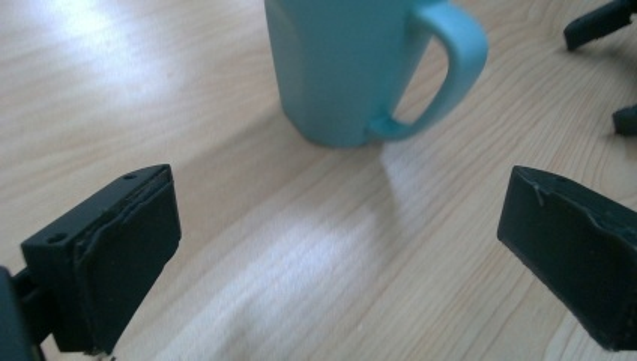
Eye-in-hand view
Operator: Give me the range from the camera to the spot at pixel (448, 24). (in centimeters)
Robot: 11.5cm
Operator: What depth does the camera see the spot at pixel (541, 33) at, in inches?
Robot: 11.2in
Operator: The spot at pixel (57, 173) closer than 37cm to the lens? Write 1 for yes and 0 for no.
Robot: 1
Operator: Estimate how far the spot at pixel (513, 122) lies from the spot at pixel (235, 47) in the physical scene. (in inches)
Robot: 8.2in
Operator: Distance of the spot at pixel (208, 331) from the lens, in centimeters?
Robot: 13.8cm
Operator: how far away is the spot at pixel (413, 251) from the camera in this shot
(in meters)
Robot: 0.164m
